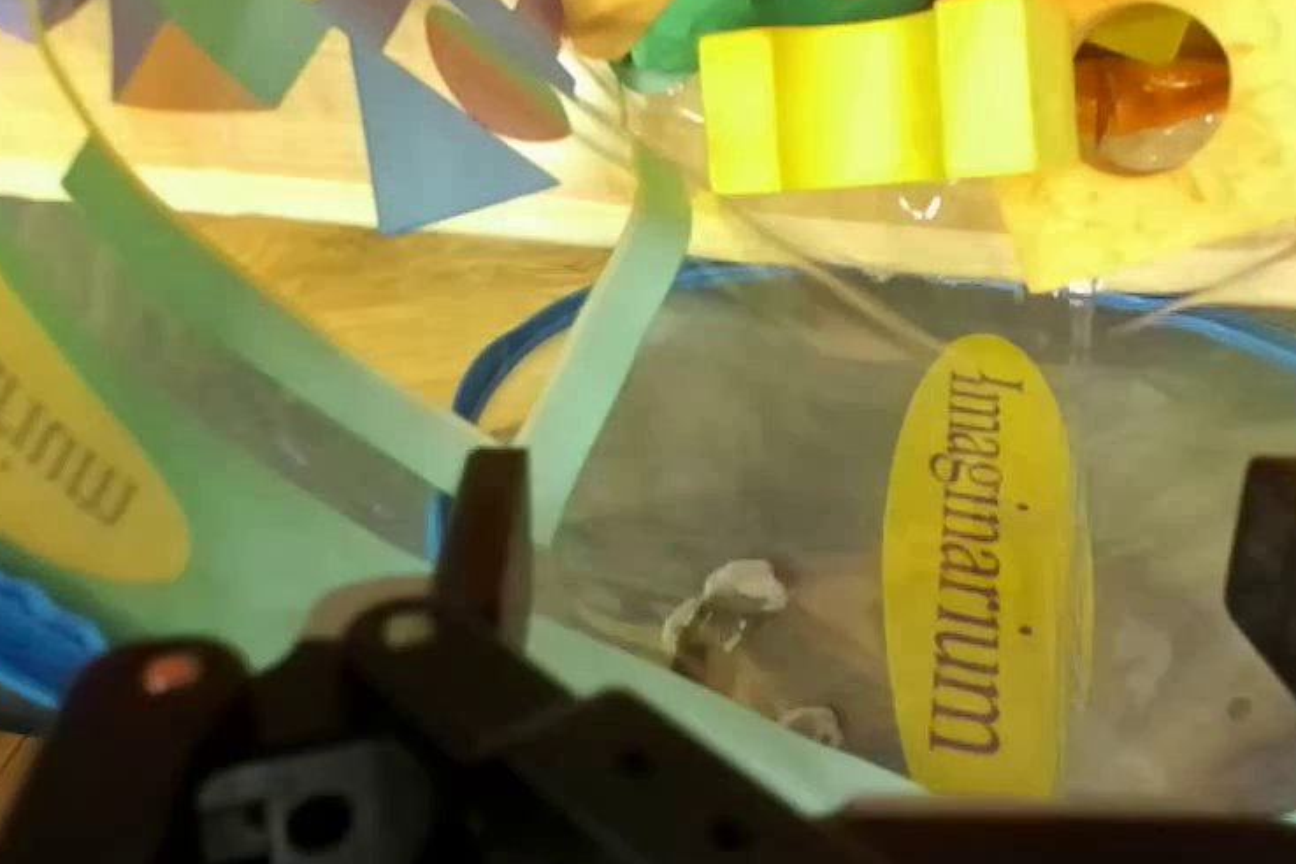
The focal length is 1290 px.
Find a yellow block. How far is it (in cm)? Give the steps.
Location: (868, 104)
Endpoints: (705, 110), (1072, 77)
Apparent size = √((1072 − 705)² + (110 − 77)²) = 368 px
True size ≈ 8.1 cm
Distance from the camera = focal length × true size ÷ apparent size = 1290 × 8.1 ÷ 368 = 28.4 cm
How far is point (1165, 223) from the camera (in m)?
0.285
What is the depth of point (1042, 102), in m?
0.269
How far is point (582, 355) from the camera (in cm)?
24.3
